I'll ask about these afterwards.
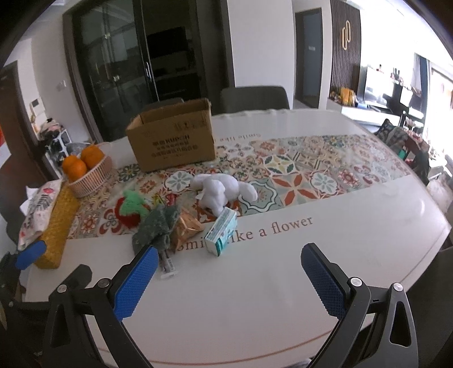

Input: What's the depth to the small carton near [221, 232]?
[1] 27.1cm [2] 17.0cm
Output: [1]
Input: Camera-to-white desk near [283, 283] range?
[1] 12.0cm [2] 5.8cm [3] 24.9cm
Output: [3]
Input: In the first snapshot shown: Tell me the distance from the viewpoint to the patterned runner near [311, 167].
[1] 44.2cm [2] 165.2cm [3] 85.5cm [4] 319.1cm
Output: [1]
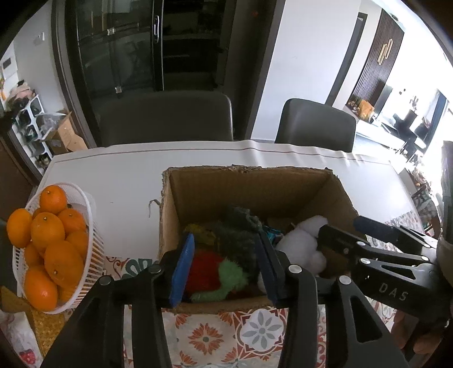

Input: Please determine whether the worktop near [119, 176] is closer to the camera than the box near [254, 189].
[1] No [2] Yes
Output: [1]
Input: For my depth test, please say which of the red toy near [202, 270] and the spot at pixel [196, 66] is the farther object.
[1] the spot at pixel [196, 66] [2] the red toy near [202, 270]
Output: [1]
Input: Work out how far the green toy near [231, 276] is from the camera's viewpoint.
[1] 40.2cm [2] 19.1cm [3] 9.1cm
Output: [2]
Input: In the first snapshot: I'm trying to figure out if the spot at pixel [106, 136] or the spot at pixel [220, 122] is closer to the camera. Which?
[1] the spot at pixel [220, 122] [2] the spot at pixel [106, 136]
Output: [1]
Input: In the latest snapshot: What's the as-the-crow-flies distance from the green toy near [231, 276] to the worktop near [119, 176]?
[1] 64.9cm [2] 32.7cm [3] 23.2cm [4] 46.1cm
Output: [2]
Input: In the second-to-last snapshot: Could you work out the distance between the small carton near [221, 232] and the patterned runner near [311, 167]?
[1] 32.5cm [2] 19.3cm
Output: [1]
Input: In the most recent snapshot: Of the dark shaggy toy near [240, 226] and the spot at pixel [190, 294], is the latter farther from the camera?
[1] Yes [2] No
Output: [2]
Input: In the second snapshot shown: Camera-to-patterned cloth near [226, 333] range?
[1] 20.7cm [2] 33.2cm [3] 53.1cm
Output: [1]
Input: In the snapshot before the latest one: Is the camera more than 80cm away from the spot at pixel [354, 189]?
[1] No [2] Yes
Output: [1]
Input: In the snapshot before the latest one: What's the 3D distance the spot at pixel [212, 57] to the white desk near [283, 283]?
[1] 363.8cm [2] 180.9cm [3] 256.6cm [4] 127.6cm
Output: [2]
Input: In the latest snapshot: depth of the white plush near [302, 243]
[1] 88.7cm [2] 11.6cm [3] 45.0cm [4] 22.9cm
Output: [4]
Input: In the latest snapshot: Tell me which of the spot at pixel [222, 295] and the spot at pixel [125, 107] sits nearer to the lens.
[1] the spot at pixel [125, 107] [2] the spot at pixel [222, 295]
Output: [2]
